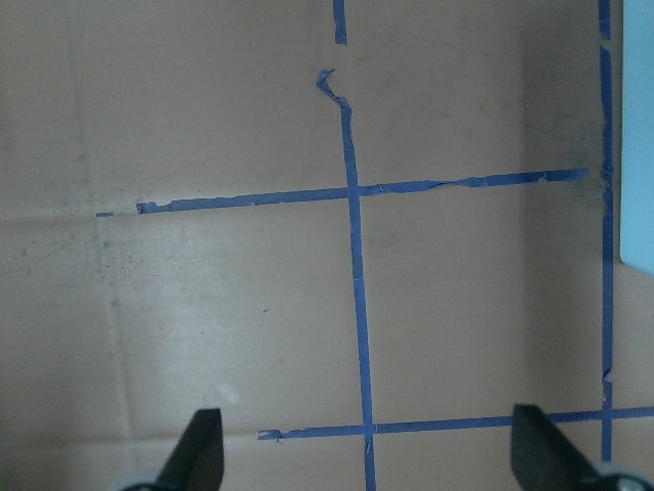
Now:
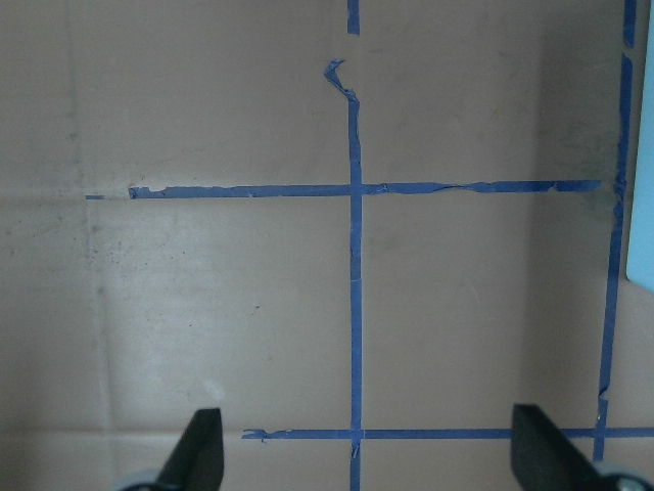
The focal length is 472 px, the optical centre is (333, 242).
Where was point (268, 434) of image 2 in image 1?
[282, 434]
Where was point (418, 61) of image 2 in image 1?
[404, 66]
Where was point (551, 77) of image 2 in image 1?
[533, 72]
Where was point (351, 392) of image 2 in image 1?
[360, 388]
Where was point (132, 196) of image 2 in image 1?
[140, 212]
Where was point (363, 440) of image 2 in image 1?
[375, 434]
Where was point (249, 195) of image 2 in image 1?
[251, 204]
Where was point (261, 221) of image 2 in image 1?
[264, 228]
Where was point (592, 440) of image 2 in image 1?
[599, 422]
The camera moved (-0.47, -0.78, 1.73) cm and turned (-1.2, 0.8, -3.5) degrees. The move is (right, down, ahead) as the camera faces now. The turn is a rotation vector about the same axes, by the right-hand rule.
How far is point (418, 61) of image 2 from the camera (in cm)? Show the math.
Match in image 1: (404, 66)
Lens distortion: small
Corrected for the turn = (404, 66) rotated by (1.2, -0.8, 3.5) degrees = (409, 60)
Disparity in x = 409 - 418 = -9 px, too small to triangulate
Estimated depth ≈ 41.5 cm
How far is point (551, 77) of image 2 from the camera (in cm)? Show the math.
Match in image 1: (533, 72)
Lens distortion: small
Corrected for the turn = (533, 72) rotated by (1.2, -0.8, 3.5) degrees = (537, 74)
Disparity in x = 537 - 551 = -14 px
Pixels from centre = 537 - 333 = 204 px
Depth = (focal length * move right - pixels from centre * move ahead) / disparity = (472 * (-0.47) - 204 * 1.73) / (-14) = (-221.84 - 352.92) / (-14) = -574.76 / (-14) = 41.1 cm
